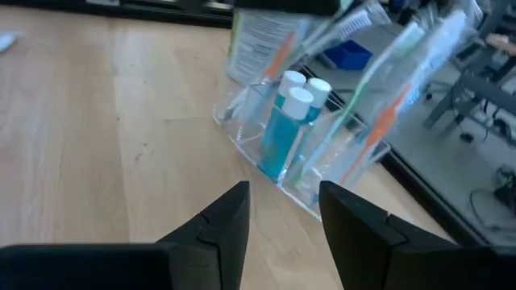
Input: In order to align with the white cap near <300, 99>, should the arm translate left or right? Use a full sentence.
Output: Horizontally, the white cap near <300, 99> is offset from the gripper to the right.
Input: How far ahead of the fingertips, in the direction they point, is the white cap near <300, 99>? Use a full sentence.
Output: Depth-wise, along the approach, the white cap near <300, 99> lies in front of the fingers by 12.7 centimeters.
